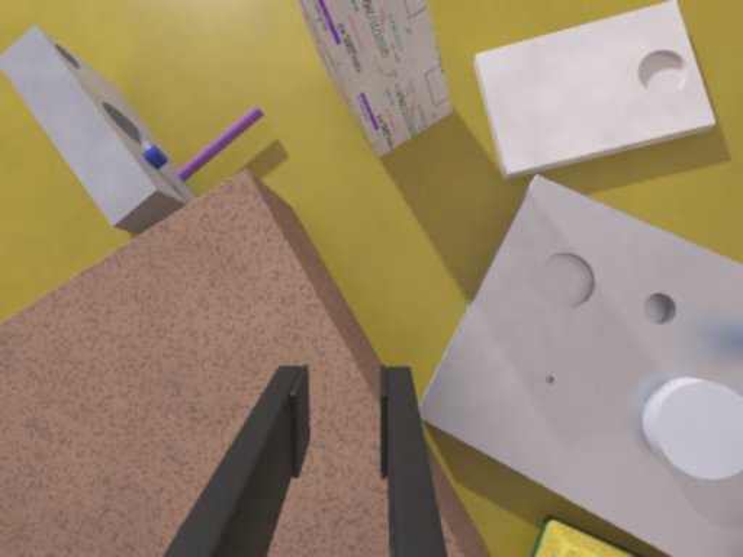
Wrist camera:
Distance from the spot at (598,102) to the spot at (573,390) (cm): 16.5
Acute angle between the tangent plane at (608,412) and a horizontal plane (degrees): 0
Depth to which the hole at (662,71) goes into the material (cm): 0.5
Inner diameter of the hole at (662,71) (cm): 2.7
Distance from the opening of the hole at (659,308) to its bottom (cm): 1.0
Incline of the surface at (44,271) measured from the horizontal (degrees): 0
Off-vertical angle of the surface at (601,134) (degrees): 90
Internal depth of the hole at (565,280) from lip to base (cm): 0.6
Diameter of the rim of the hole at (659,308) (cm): 1.6
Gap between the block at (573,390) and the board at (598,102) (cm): 0.7
